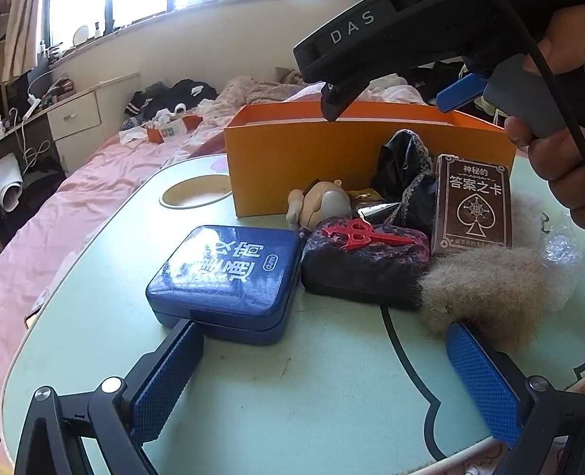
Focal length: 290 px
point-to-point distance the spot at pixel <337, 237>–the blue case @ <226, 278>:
53 millimetres.
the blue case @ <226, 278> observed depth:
118 millimetres.
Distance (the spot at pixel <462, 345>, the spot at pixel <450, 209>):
64 millimetres.
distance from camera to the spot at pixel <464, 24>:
64 millimetres.
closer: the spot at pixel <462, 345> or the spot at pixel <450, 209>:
The spot at pixel <462, 345>.
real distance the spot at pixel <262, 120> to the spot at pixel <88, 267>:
218 millimetres.
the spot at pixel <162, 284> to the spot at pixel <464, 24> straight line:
155 millimetres.
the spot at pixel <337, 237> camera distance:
132 millimetres.
